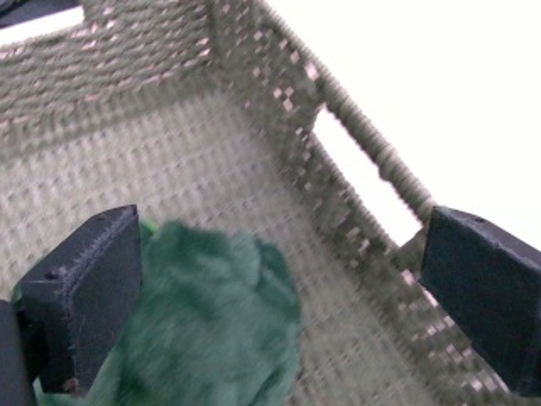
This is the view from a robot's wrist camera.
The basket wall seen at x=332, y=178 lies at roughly 212 millimetres from the camera.
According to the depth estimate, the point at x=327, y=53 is 355 millimetres from the camera.
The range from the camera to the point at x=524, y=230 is 281 millimetres.
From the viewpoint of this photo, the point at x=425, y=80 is 348 millimetres away.
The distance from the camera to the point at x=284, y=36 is 190 millimetres.
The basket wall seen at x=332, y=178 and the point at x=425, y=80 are 200 millimetres apart.
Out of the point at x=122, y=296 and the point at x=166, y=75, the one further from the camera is the point at x=166, y=75.
